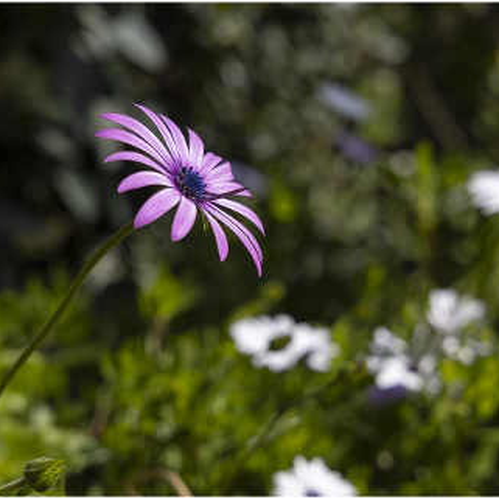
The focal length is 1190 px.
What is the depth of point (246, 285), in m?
0.807
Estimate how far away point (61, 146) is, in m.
0.805
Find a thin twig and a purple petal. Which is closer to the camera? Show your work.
Thin twig: pixel (157, 476), depth ~ 49.9 cm
Purple petal: pixel (240, 235), depth ~ 36.6 cm
Depths: 36.6 < 49.9
Closer: purple petal
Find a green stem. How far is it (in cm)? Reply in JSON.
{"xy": [34, 345], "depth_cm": 36.2}
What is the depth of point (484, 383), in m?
0.528
